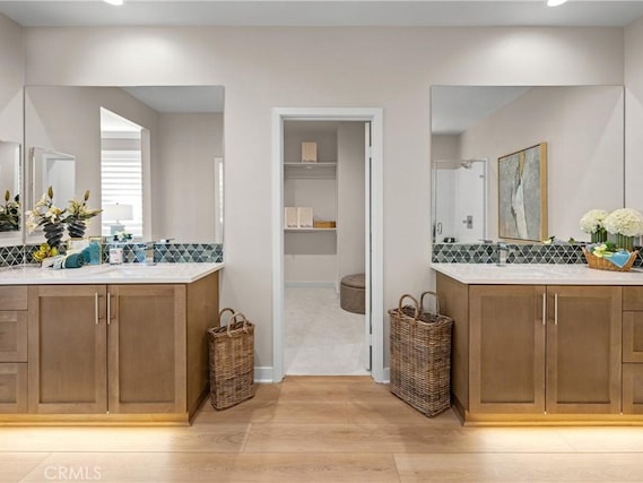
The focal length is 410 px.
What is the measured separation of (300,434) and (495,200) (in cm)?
205

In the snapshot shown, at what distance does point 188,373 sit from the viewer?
2.31 metres

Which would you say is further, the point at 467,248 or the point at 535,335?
the point at 467,248

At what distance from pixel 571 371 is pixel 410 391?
0.90 meters

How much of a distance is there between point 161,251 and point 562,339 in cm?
263

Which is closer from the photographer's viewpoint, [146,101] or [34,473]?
[34,473]

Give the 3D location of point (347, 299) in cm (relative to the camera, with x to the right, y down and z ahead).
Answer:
(32, 71, 510)

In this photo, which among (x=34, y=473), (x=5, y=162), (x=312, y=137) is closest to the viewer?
(x=34, y=473)

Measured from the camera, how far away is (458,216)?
2952 mm

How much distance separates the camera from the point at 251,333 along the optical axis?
8.94ft

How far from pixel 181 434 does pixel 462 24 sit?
10.3 ft

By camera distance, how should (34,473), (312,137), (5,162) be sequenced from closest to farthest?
(34,473) < (5,162) < (312,137)

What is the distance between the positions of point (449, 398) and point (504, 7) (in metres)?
2.48

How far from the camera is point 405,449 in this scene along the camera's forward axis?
2108mm

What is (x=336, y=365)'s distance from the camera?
3267 mm

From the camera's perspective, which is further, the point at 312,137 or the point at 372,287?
the point at 312,137

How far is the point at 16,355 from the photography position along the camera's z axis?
228 centimetres

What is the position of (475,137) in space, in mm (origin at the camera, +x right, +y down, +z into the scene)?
(1096, -740, 2940)

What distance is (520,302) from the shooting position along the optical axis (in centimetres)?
225

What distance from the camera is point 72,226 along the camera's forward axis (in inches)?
115

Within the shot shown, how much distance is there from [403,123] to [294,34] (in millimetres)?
993

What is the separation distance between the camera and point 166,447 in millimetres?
2131

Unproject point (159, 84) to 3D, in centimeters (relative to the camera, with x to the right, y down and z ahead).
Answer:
(-113, -109, 289)
